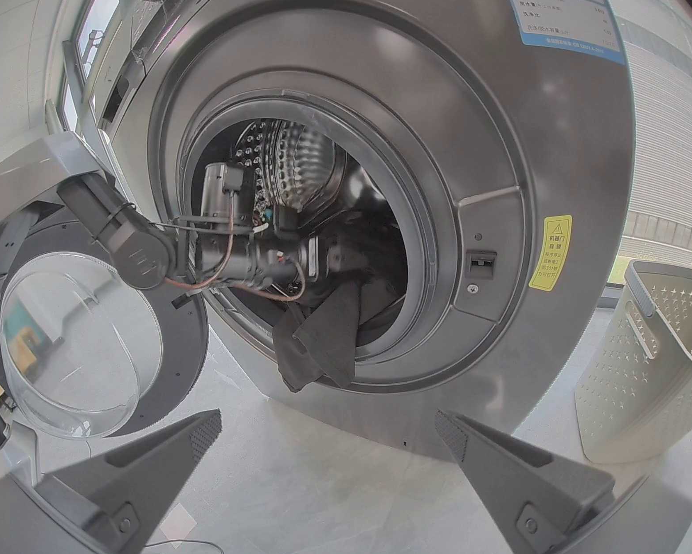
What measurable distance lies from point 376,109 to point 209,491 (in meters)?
0.76

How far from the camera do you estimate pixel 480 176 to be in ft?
0.41

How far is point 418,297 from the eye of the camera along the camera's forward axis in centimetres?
19.4

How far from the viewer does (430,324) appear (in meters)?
0.21

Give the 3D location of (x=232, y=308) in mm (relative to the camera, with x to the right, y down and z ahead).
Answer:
(-197, 53, 367)

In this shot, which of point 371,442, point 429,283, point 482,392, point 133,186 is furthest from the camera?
point 371,442

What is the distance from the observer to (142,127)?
0.19 m

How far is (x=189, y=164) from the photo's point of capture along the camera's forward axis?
0.682ft

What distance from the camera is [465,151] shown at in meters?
0.12

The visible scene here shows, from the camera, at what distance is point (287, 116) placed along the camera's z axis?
0.478 ft

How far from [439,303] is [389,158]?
12.1cm

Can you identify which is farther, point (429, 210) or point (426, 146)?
point (429, 210)

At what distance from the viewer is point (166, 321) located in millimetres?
297

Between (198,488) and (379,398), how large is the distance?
1.800 feet

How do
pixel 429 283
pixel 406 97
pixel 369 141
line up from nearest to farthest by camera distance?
1. pixel 406 97
2. pixel 369 141
3. pixel 429 283

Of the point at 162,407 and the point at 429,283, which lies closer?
the point at 429,283

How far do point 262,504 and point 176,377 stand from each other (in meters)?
0.35

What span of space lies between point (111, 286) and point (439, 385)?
0.46m

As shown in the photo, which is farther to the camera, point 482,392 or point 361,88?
point 482,392

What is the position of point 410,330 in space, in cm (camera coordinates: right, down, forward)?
(6.4, 5.2, 22.0)

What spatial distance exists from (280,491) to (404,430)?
1.053ft

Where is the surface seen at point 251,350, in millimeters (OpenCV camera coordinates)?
(-189, 146, 423)

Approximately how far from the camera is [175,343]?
0.31 m
